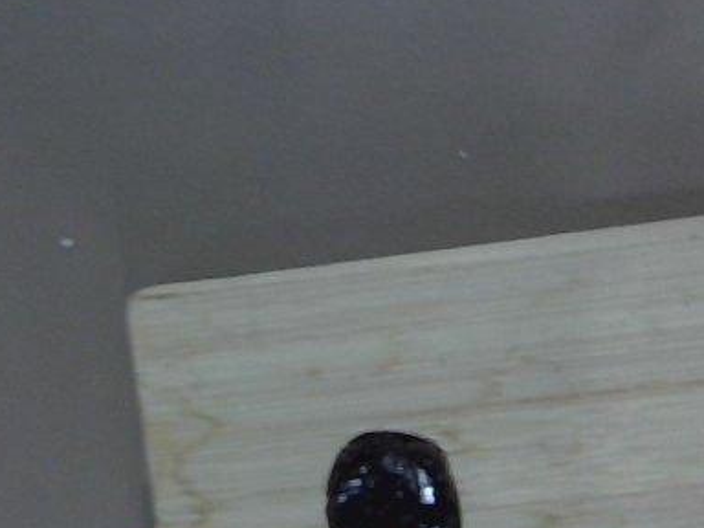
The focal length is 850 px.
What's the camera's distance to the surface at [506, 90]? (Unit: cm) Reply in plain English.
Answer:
I'd say 22.7 cm.
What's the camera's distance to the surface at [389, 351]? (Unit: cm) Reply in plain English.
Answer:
I'd say 21.7 cm.
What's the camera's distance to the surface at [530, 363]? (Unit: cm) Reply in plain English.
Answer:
I'd say 21.7 cm.
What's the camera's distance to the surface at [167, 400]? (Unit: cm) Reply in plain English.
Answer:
I'd say 21.8 cm.
